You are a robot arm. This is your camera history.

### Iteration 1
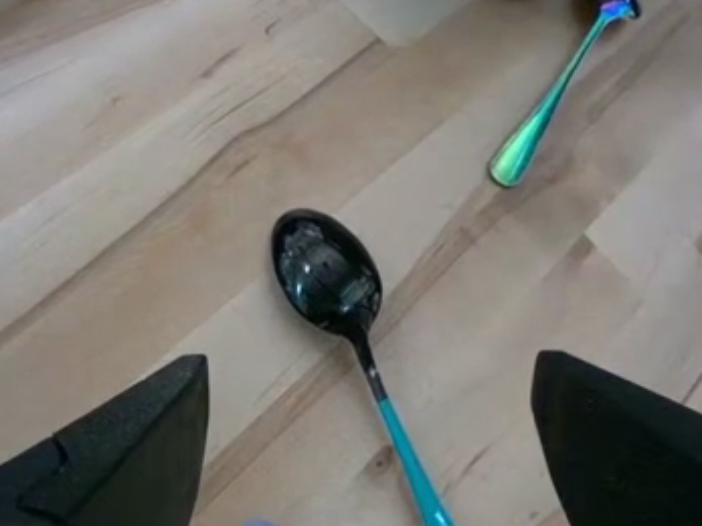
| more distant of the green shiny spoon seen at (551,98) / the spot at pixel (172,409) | the green shiny spoon seen at (551,98) |
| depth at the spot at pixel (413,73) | 34.0 cm |
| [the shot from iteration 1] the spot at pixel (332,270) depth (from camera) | 27.9 cm |

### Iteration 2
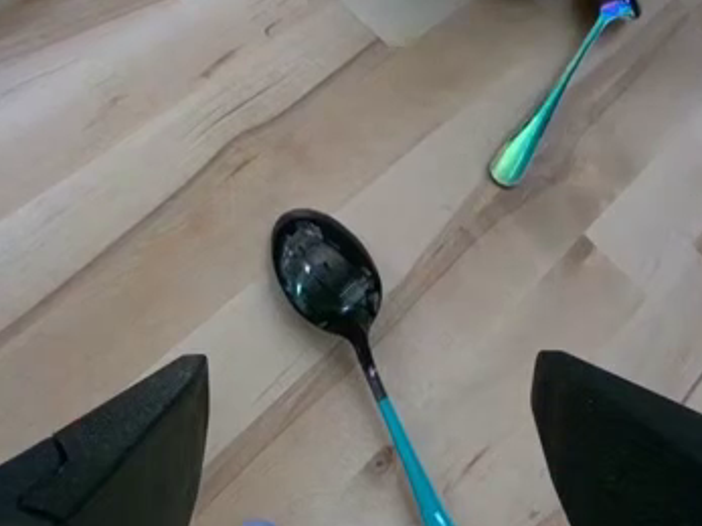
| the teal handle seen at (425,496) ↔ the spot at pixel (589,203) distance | 17.2 cm |
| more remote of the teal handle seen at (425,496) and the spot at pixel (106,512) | the teal handle seen at (425,496) |
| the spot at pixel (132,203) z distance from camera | 28.0 cm |
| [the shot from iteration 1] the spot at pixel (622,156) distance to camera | 35.6 cm |

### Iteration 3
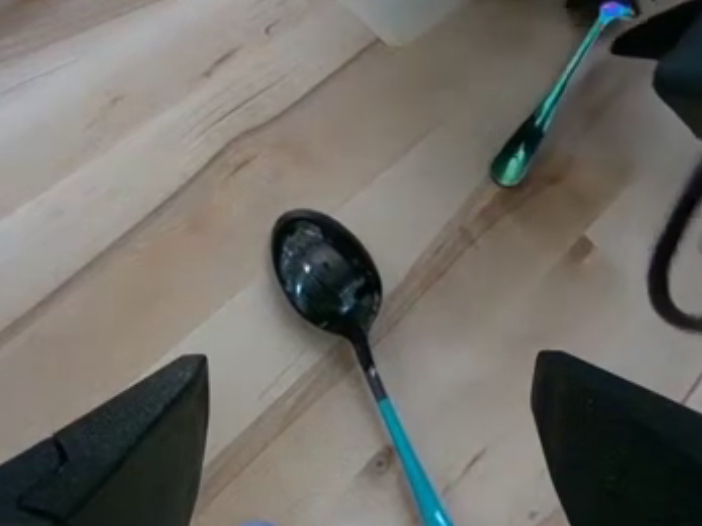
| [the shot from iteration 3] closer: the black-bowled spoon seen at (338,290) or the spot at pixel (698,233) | the black-bowled spoon seen at (338,290) |

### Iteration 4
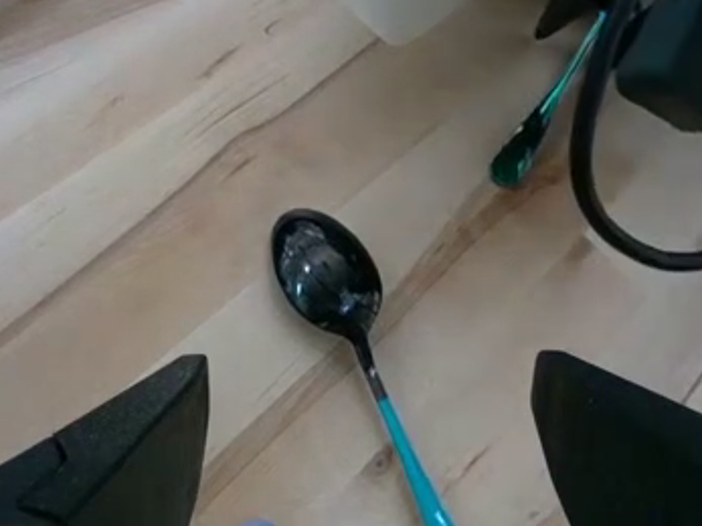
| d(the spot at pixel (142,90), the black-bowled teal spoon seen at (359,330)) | 15.0 cm |
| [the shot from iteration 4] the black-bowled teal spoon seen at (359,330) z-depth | 27.3 cm |
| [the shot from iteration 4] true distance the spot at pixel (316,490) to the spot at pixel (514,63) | 24.4 cm |
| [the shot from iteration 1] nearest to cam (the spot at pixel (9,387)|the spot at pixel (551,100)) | the spot at pixel (9,387) |
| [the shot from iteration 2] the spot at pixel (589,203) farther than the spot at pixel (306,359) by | 6.4 cm |
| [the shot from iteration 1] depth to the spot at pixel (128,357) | 25.8 cm |
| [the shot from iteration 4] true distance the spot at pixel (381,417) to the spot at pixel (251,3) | 21.4 cm |
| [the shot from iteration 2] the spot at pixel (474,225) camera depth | 31.9 cm |
